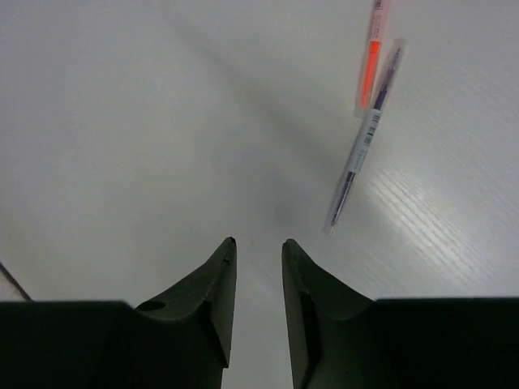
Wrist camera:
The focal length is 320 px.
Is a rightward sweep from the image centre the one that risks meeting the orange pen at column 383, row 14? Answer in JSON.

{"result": "yes"}

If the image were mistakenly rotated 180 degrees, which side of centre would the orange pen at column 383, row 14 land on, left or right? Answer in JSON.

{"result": "left"}

